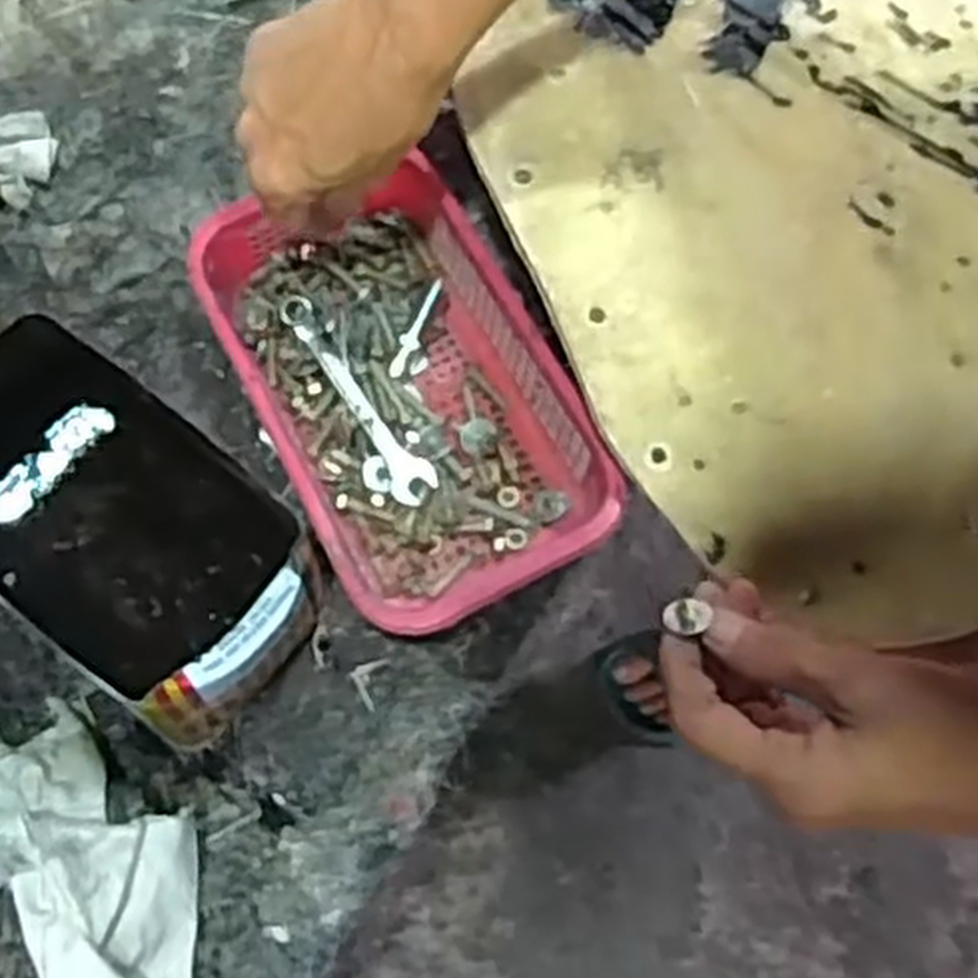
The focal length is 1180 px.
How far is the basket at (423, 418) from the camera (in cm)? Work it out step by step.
Edge pixels: (242, 200), (468, 621)
True size ≈ 22.6 cm
Apparent size = sqrt((468 - 242)^2 + (621 - 200)^2) = 478 px
Distance from the camera = focal length * true size / apparent size = 1180 * 22.6 / 478 = 55.8 cm
